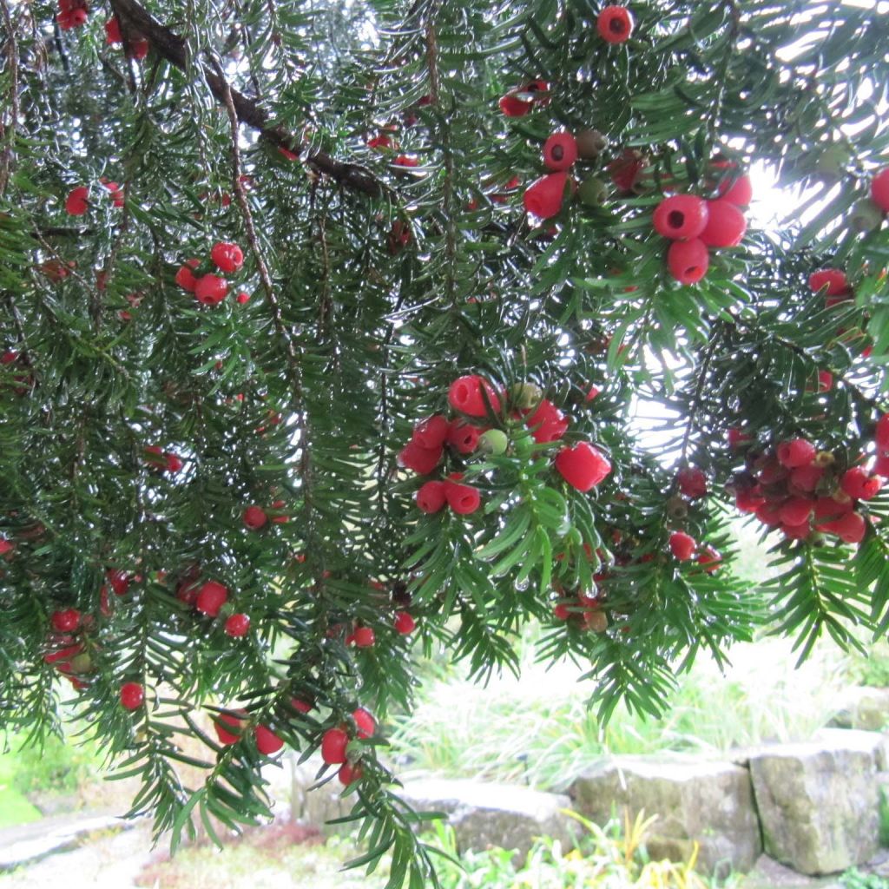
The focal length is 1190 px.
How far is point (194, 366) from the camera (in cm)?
35.4
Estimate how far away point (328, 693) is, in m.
0.28
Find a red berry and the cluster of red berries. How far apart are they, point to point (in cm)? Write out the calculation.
Red berry: at (582, 466), depth ≈ 24.0 cm
Cluster of red berries: at (492, 442), depth ≈ 22.3 cm
Offset across the image ≈ 1.9 cm
Depth offset = 24.0 − 22.3 = 1.7 cm
Straight-line distance = √(offset across the image² + depth offset²) = √(1.9² + 1.7²) = 2.5 cm
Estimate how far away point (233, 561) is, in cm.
35.4
